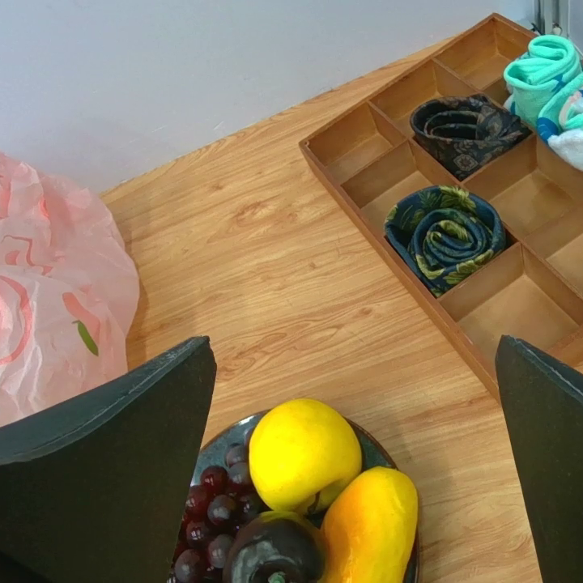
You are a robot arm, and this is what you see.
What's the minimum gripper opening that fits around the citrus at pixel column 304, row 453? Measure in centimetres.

~7.6 cm

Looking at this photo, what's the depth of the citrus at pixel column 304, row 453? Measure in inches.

~13.4 in

